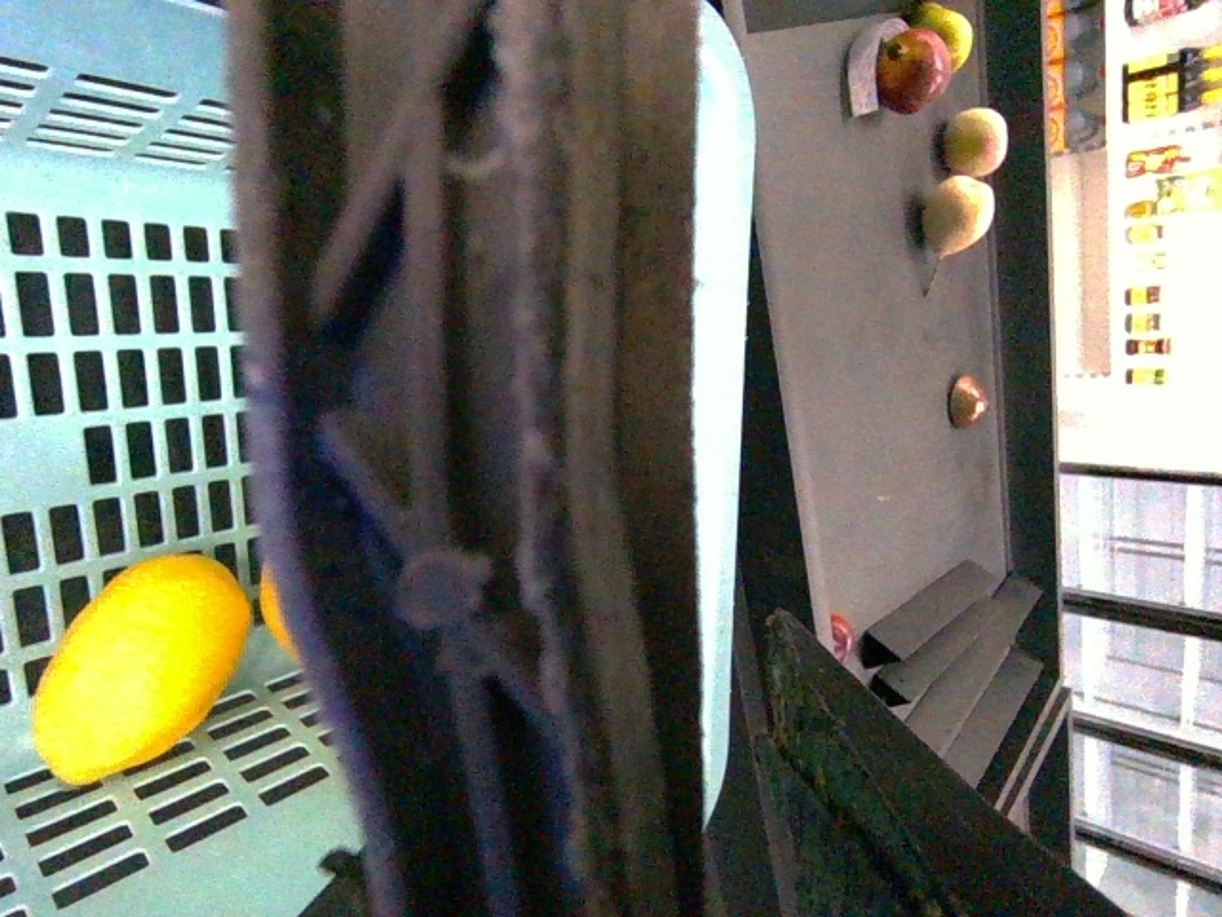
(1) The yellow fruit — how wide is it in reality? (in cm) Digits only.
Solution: 6.0
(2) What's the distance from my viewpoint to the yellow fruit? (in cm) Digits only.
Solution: 27.2
